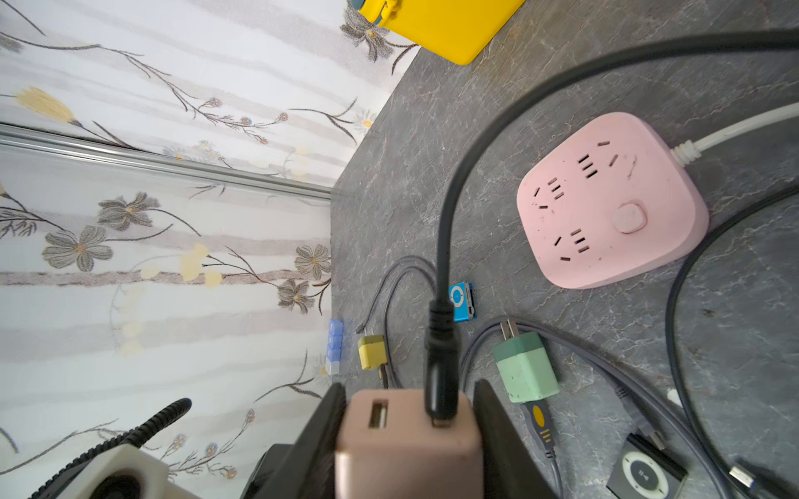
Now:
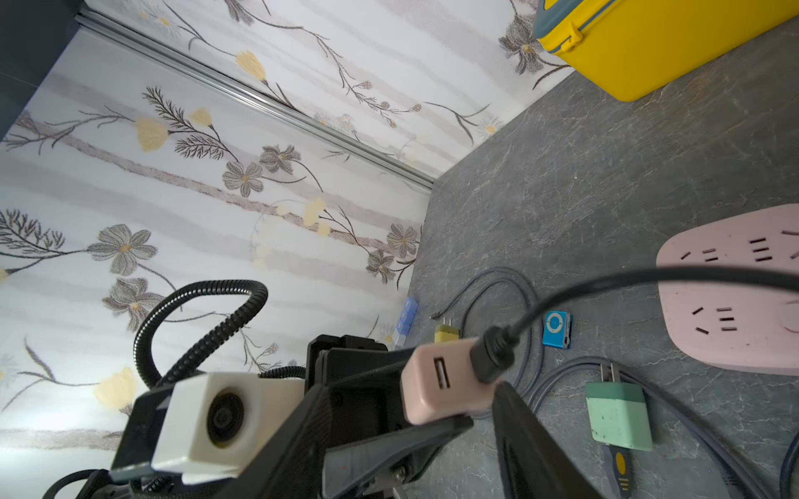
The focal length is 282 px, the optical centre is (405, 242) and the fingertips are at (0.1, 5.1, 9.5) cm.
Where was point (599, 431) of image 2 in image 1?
[513, 392]
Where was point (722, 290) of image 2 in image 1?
[569, 215]
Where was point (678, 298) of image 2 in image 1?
[541, 235]
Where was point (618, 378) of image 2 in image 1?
[516, 331]
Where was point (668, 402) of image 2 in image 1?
[560, 338]
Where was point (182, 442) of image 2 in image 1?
out of view
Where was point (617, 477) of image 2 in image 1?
[538, 431]
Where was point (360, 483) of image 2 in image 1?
out of view
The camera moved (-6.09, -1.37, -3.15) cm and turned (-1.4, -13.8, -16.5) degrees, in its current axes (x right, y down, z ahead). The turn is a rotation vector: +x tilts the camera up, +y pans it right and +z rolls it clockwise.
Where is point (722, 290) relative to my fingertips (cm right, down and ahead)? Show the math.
Same point in image 1: (569, 215)
Lens distortion: small
Corrected for the turn = (569, 215) rotated by (1.4, 13.8, 16.5) degrees = (679, 270)
Shift in x = 679 − 722 = -43 px
Pixels from centre = 679 − 405 = 274 px
Depth = (focal length × move right − pixels from centre × move ahead) ÷ shift = (282 × (-6.09) − 274 × (-3.15)) ÷ (-43) = (-1717.38 − (-863.1)) ÷ (-43) = -854.28 ÷ (-43) = 19.9 cm
Right of the camera ≈ 22.4 cm
Down from the camera ≈ 3.2 cm
Offset = (right, down, depth) − fingertips = (22.4, 3.2, 19.9) − (0.1, 5.1, 9.5) = (22.3, -1.9, 10.4) cm
If I closed now, would that point be between the fingertips? no
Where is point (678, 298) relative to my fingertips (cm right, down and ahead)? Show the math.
Same point in image 1: (541, 235)
Lens distortion: small
Corrected for the turn = (541, 235) rotated by (1.4, 13.8, 16.5) degrees = (633, 283)
Shift in x = 633 − 678 = -45 px
Pixels from centre = 633 − 405 = 228 px
Depth = (focal length × move right − pixels from centre × move ahead) ÷ shift = (282 × (-6.09) − 228 × (-3.15)) ÷ (-45) = (-1717.38 − (-718.2)) ÷ (-45) = -999.18 ÷ (-45) = 22.2 cm
Right of the camera ≈ 21.6 cm
Down from the camera ≈ 4.2 cm
Offset = (right, down, depth) − fingertips = (21.6, 4.2, 22.2) − (0.1, 5.1, 9.5) = (21.5, -0.9, 12.7) cm
If I closed now, would that point be between the fingertips? no
